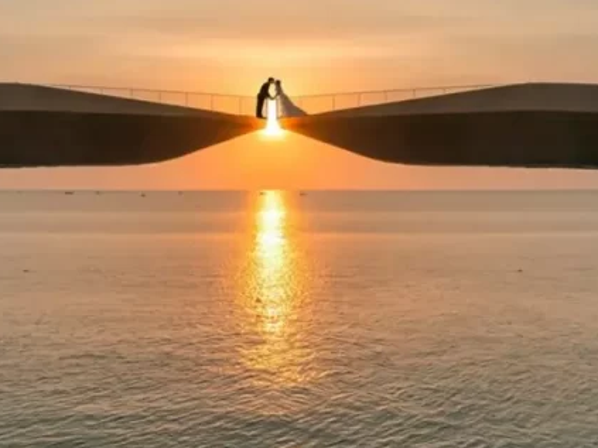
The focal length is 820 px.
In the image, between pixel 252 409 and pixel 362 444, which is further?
pixel 252 409

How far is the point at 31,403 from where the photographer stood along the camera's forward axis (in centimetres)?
4199

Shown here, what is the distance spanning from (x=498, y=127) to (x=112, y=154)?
53.8 feet

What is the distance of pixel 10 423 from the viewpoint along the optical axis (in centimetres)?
3781

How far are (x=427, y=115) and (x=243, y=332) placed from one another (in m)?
40.5

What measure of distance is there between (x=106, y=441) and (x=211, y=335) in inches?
1228

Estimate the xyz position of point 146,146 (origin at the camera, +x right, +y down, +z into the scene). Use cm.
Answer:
(-657, -334, 3490)

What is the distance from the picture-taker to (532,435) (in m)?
36.7

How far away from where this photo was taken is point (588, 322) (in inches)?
2817

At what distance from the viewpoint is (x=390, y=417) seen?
1574 inches

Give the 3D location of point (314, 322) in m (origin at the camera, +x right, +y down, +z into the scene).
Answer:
(1.38, 8.94, 73.99)

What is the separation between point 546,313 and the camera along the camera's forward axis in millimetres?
78454

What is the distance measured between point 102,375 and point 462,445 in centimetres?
2373

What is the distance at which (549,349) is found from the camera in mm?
59427

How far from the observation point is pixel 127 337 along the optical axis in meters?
64.4

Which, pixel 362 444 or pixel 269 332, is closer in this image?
pixel 362 444

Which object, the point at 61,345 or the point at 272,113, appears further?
the point at 61,345

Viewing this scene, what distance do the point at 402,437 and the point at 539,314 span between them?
4509cm

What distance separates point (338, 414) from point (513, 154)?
50.4ft

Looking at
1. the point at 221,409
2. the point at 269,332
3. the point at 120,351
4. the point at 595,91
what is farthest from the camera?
the point at 269,332

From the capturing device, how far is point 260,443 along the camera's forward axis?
1404 inches

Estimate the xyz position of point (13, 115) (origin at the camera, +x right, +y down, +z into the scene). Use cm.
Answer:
(-1106, -421, 3124)

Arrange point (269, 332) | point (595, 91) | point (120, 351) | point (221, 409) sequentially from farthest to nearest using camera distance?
1. point (269, 332)
2. point (120, 351)
3. point (221, 409)
4. point (595, 91)
